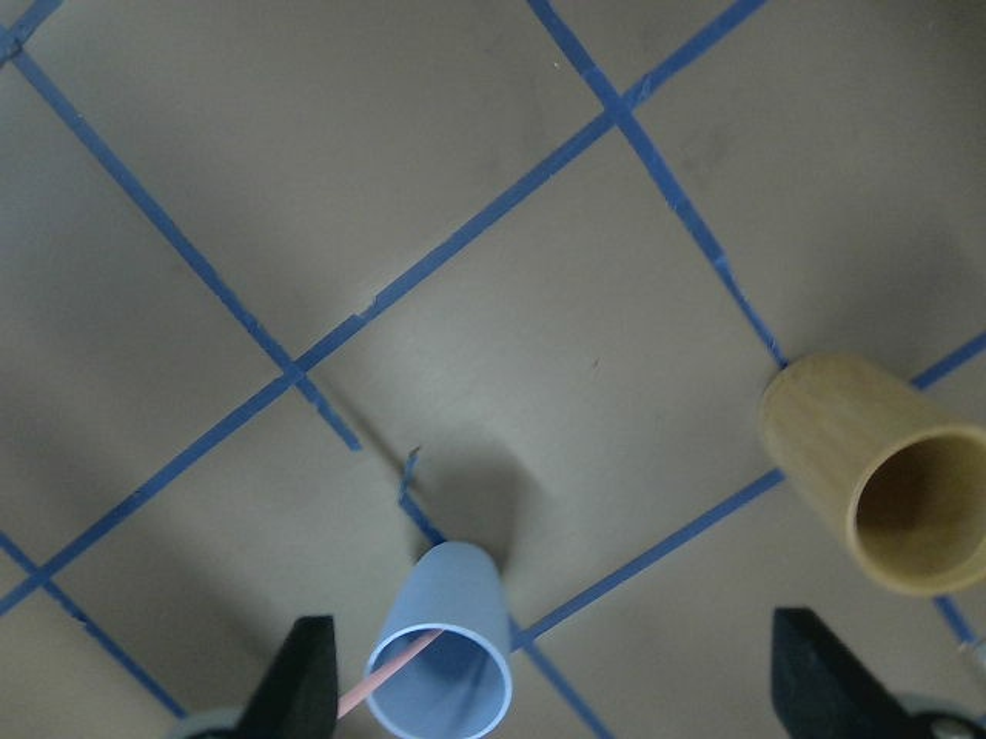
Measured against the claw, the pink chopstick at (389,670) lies left.
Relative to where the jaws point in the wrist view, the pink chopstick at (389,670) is 0.123 metres down.
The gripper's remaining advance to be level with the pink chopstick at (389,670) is 0.212 metres.
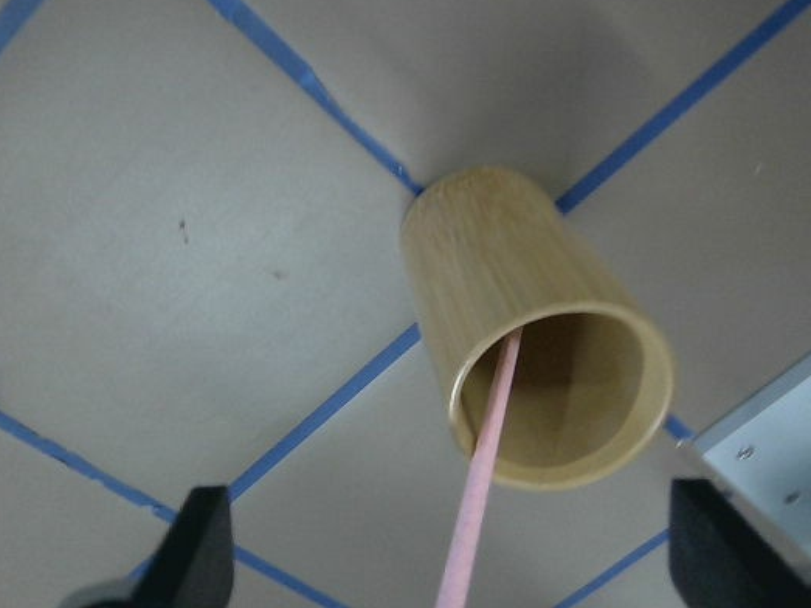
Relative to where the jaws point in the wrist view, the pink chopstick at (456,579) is 0.038 metres down.
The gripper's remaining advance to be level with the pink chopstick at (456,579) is 0.033 metres.
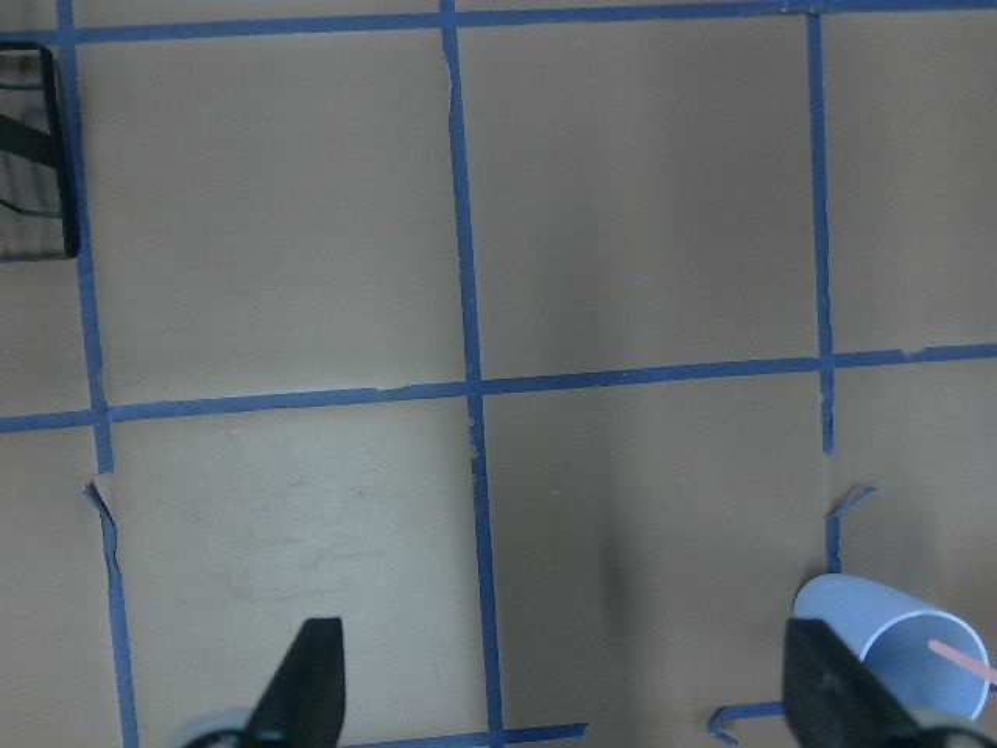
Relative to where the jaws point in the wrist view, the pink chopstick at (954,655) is 0.129 metres down.
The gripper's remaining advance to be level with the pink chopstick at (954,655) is 0.240 metres.
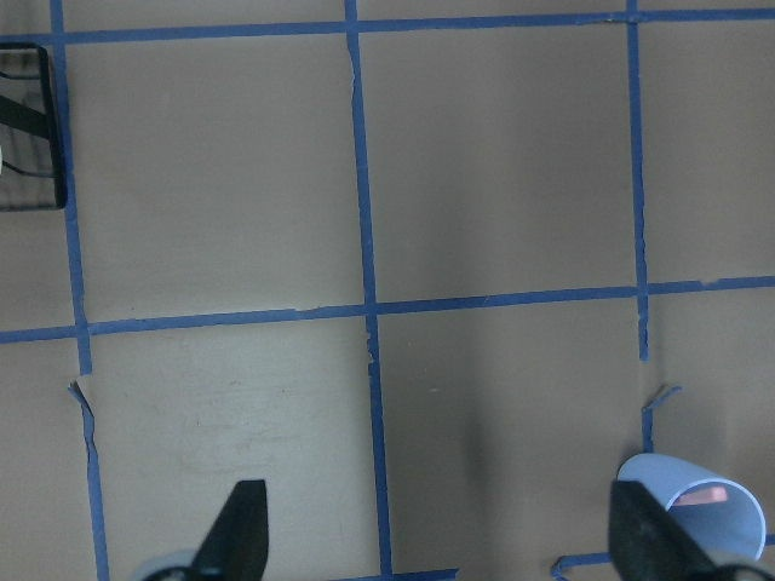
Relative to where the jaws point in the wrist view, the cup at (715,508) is 0.144 metres down.
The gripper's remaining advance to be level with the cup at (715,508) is 0.270 metres.
